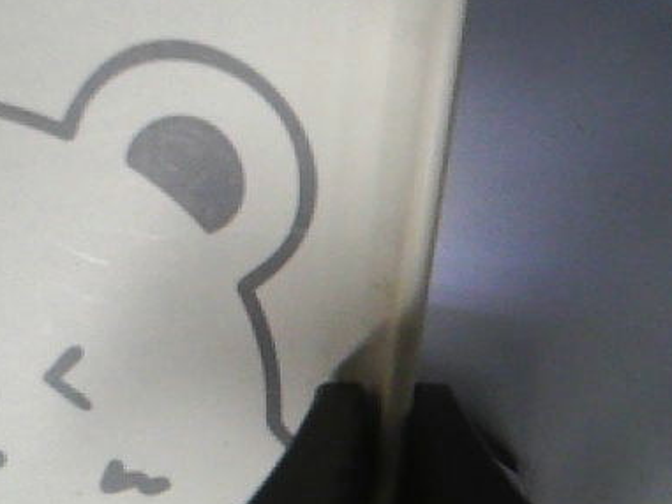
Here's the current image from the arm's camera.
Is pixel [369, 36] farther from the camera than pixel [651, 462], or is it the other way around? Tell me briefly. Pixel [651, 462].
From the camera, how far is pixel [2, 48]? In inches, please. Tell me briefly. Close to 4.6 in.
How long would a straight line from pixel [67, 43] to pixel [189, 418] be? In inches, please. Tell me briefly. Just about 2.2 in.
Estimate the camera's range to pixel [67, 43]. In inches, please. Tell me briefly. About 4.6 in from the camera.
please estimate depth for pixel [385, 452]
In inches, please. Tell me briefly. 4.5 in, roughly.
